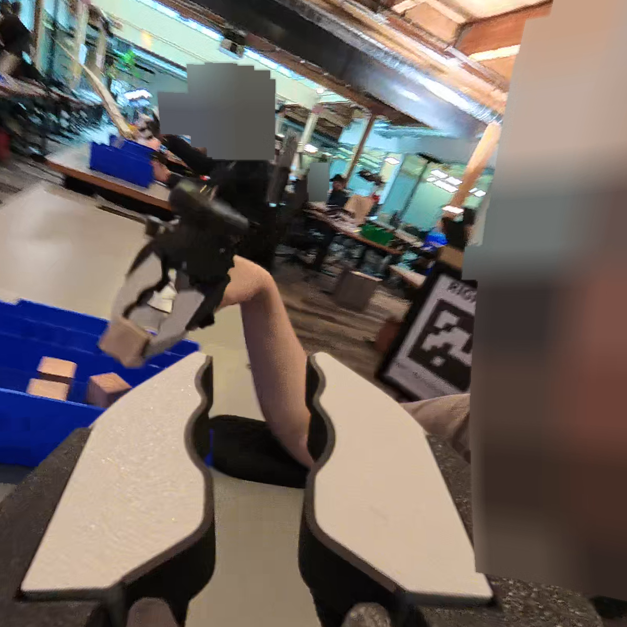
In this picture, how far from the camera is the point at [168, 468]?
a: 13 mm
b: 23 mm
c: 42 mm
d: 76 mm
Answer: d
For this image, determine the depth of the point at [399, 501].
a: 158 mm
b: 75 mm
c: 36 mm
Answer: b
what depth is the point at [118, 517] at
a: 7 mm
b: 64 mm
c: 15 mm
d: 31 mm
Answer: b
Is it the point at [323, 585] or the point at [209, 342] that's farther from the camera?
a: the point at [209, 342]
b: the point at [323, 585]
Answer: a
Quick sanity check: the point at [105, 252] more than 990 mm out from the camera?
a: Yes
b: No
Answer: a
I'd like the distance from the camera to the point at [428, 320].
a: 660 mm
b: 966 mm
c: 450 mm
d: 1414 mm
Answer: b
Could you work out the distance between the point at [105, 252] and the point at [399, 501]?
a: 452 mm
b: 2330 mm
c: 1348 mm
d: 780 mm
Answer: c
